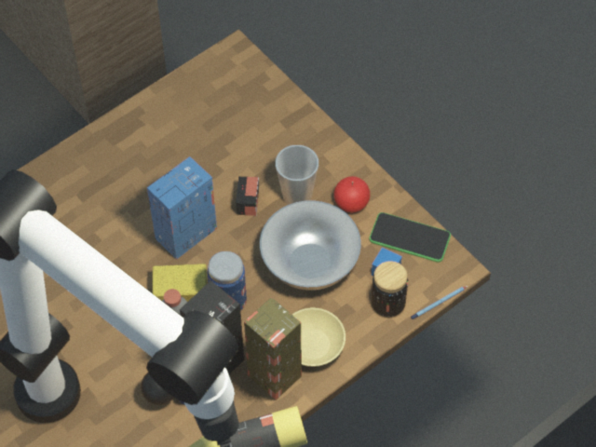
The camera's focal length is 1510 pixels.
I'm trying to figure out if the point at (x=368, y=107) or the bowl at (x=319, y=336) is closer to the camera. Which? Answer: the bowl at (x=319, y=336)
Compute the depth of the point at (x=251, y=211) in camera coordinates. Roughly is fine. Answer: around 2.9 m
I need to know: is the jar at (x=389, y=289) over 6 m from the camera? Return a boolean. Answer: false
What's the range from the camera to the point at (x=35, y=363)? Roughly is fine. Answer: around 2.5 m
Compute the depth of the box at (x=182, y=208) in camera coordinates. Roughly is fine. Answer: around 2.7 m
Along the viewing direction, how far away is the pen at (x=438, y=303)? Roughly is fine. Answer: around 2.8 m
